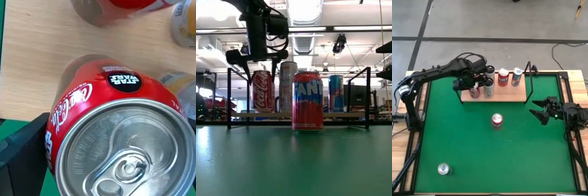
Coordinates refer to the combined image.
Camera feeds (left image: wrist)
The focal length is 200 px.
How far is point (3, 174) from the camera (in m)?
0.057
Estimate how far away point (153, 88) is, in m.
0.075
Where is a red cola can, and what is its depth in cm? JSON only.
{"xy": [122, 141], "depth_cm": 7.3}
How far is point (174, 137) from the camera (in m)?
0.075
